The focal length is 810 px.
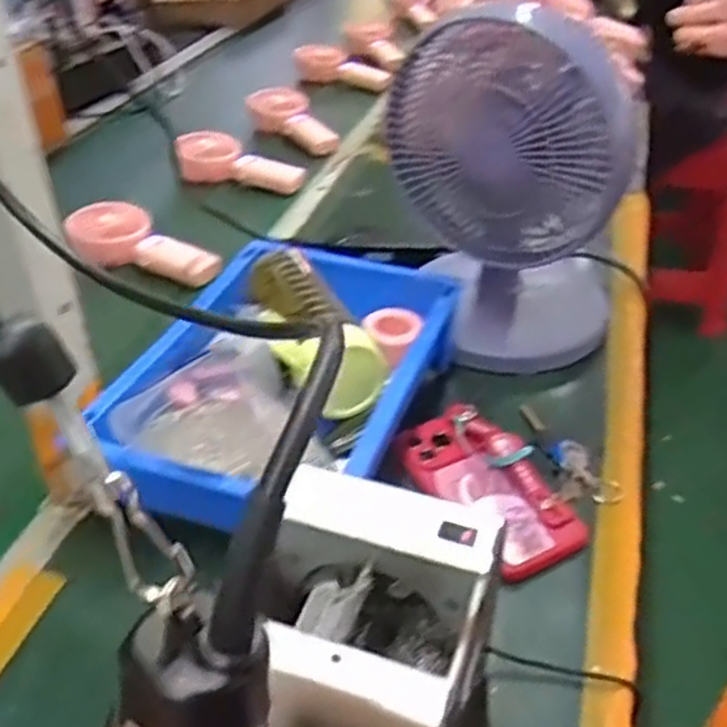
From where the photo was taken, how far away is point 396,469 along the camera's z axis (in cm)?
62.7

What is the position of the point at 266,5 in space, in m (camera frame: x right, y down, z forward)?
(-0.198, -0.733, 1.680)

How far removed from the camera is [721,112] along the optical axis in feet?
5.519

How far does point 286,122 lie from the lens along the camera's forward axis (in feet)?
3.901

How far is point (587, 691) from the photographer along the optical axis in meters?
0.498

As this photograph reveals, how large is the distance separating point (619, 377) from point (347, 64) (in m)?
0.835

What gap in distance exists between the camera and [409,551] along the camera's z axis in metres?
0.403

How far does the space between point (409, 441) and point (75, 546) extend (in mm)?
262

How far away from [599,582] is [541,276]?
0.359 m

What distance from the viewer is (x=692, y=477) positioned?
7.221ft

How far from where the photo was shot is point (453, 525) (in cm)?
41.5

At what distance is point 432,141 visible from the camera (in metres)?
0.707

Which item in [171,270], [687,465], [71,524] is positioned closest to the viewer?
[71,524]

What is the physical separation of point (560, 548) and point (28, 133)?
1.433 ft

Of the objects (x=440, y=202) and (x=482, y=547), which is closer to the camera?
(x=482, y=547)

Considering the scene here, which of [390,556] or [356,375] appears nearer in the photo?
[390,556]

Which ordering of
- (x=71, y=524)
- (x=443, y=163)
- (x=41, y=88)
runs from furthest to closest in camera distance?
(x=41, y=88) → (x=443, y=163) → (x=71, y=524)

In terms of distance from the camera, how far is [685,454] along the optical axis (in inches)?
85.23

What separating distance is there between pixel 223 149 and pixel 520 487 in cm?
66.9

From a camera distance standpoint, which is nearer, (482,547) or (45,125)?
(482,547)

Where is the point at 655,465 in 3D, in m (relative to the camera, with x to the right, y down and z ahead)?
(0.795, 0.277, 2.188)

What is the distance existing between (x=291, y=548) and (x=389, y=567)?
0.057 m

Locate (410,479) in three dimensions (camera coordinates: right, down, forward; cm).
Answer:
(3.7, 9.0, 62.8)
